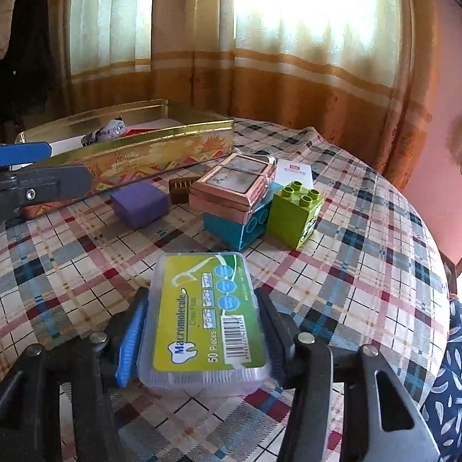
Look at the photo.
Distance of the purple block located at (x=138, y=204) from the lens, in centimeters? 18 cm
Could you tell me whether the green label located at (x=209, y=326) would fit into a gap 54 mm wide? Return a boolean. True
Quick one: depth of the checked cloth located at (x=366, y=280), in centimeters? 14 cm
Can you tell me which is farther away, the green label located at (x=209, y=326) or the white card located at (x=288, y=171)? The white card
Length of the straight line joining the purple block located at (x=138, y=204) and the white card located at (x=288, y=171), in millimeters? 151 mm
